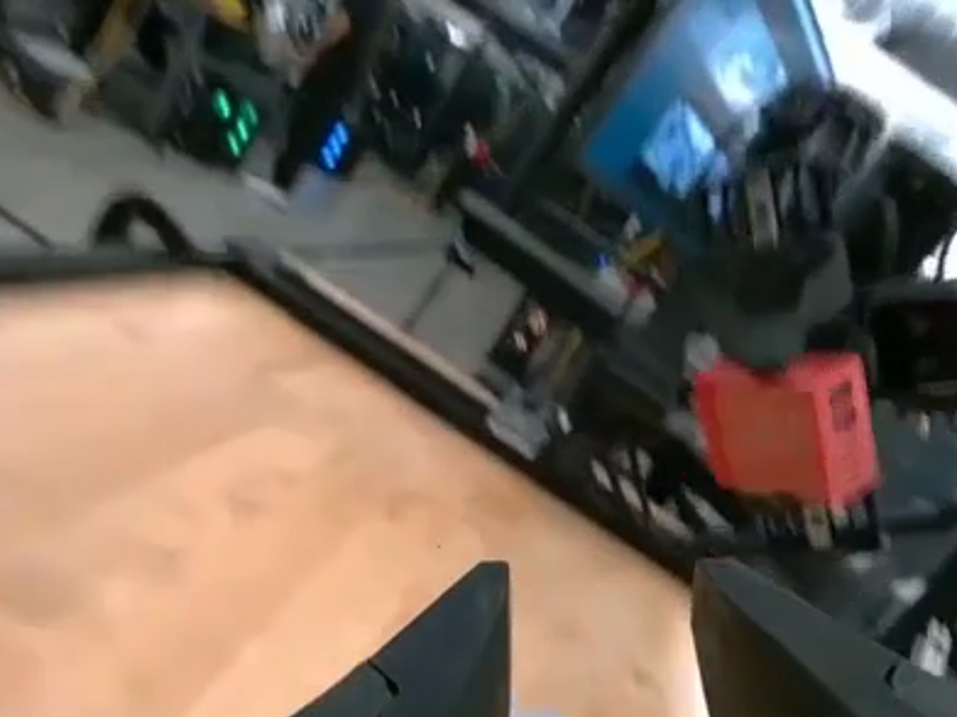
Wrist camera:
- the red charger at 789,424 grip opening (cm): 6.0
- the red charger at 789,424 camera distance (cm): 28.5
